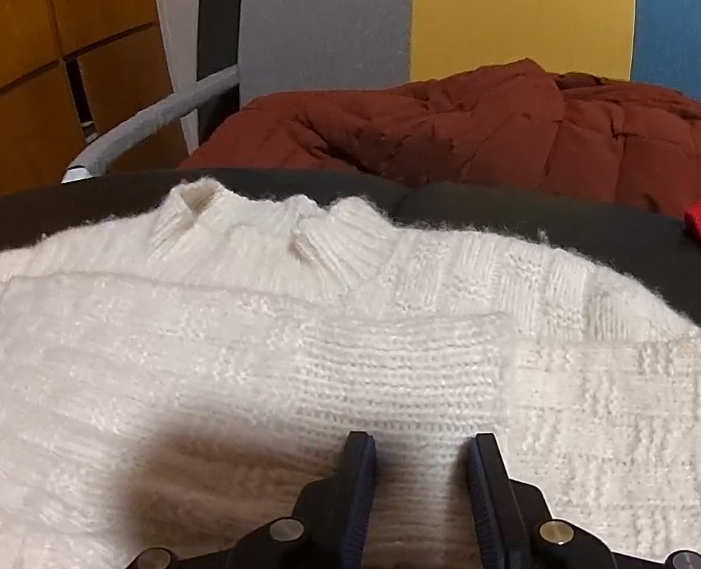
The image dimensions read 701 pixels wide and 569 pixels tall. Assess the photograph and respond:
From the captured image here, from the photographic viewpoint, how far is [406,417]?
0.120 m

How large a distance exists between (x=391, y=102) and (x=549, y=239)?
1.163ft

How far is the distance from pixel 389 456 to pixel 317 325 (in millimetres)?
51

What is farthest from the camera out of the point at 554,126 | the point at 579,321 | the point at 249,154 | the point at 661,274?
the point at 249,154

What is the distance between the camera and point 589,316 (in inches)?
5.63

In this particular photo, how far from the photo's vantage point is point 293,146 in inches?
21.15

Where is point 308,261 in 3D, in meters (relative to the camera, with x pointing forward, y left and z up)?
(0.183, 0.018, 0.010)

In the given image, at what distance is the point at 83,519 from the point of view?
109mm

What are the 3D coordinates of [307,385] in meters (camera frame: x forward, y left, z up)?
(0.131, 0.013, -0.030)

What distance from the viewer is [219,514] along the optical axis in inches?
4.25

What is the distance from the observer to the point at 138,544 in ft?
0.341

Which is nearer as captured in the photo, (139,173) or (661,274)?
(661,274)

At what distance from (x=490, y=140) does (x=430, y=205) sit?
18.6 centimetres

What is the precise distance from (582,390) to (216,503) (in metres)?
0.114

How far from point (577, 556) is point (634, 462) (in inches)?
2.36

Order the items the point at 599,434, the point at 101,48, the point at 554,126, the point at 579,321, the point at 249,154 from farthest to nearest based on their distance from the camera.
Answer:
the point at 101,48 → the point at 249,154 → the point at 554,126 → the point at 579,321 → the point at 599,434

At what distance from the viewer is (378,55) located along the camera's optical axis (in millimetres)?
720

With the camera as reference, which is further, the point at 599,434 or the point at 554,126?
the point at 554,126

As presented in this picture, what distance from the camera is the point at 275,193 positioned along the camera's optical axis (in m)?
0.300

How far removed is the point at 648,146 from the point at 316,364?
365mm

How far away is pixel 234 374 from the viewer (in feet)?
0.453

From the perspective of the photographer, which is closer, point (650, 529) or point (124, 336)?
point (650, 529)

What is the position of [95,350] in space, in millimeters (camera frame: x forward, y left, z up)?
(154, 103, -23)
